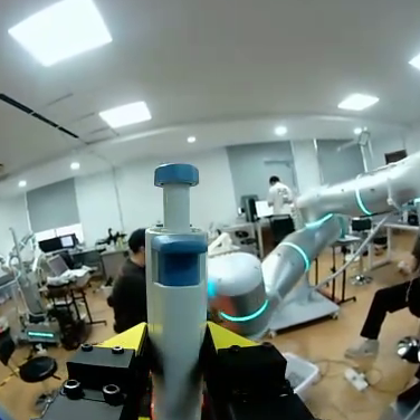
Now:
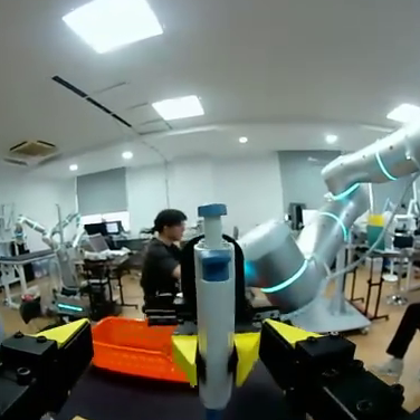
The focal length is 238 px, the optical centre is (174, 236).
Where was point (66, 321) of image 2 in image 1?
[40, 347]
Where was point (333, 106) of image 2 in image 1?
[283, 101]
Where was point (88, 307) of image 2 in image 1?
[59, 332]
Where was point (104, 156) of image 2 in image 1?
[52, 169]
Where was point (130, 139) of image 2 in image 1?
[77, 149]
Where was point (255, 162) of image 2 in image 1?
[204, 160]
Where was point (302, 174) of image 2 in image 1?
[252, 167]
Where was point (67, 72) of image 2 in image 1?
[13, 88]
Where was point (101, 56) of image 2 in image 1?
[47, 69]
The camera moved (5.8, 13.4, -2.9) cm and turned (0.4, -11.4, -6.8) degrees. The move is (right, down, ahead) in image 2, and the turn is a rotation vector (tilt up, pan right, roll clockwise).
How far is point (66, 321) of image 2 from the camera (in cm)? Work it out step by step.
Match in image 1: (40, 347)
Lens distortion: too large to triangulate
Estimated depth ≈ 242.2 cm
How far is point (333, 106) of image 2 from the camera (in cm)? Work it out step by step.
Match in image 1: (283, 101)
Lens distortion: too large to triangulate
Estimated depth ≈ 246.7 cm
